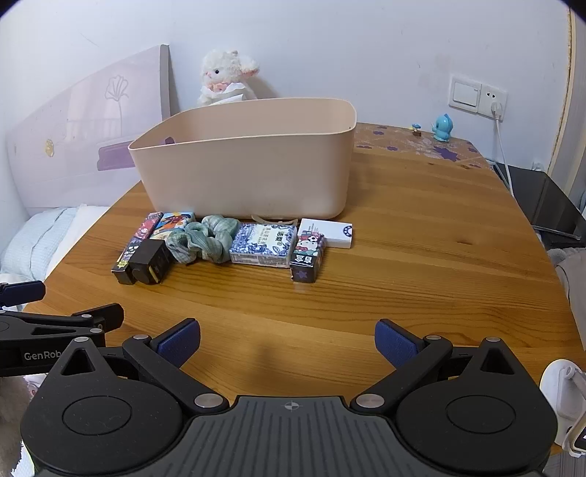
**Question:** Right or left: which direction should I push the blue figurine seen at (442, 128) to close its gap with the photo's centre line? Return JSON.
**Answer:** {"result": "left"}

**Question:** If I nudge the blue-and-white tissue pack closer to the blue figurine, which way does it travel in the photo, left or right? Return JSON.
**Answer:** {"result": "right"}

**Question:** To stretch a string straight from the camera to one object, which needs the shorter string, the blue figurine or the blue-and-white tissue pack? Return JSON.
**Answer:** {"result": "the blue-and-white tissue pack"}

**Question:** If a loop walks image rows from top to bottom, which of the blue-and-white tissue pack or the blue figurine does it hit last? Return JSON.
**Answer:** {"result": "the blue-and-white tissue pack"}

